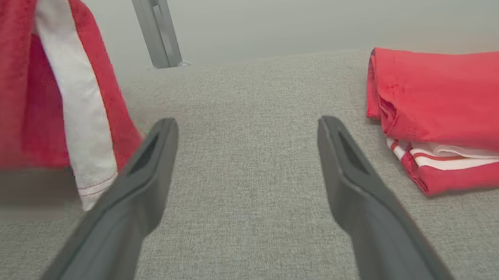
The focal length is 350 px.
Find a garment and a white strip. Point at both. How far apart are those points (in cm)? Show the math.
Garment: pixel (17, 103), depth: about 20.5 cm
White strip: pixel (89, 138), depth: about 21.3 cm
Offset across the image: about 4.5 cm
Depth offset = 21.3 - 20.5 = 0.8 cm
Distance = sqrt(offset across the image^2 + depth offset^2) = sqrt(4.5^2 + 0.8^2) = 4.6 cm
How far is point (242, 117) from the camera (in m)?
0.32
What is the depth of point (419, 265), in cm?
6.0
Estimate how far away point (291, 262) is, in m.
0.19
